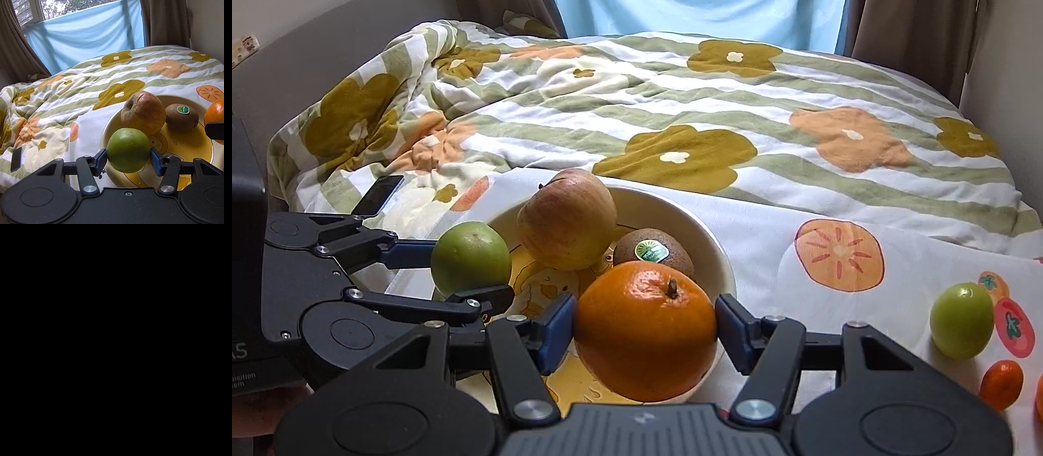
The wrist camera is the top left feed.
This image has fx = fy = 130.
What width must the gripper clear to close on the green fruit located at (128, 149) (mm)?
46 millimeters
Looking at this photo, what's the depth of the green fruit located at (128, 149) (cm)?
12.5 centimeters
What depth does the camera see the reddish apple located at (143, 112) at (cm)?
17.2 centimeters
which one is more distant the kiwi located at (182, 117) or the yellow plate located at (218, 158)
the kiwi
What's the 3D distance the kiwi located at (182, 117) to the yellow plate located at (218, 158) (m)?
0.086 meters
